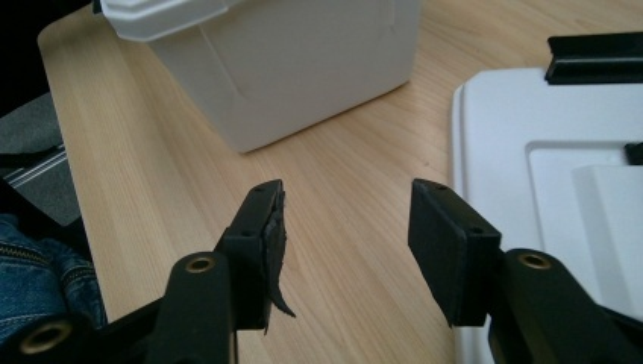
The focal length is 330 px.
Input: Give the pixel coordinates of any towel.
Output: The camera can't see the towel from here.
Input: Where in the image can you see a white lid?
Output: (530, 175)
Input: Which one is more in the foreground, the surface at (458, 90) or the surface at (466, 301)? Reply in plain English.
Output: Checking the surface at (458, 90) against the surface at (466, 301), the one with less depth is the surface at (466, 301).
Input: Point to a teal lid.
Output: I don't see any teal lid in this image.
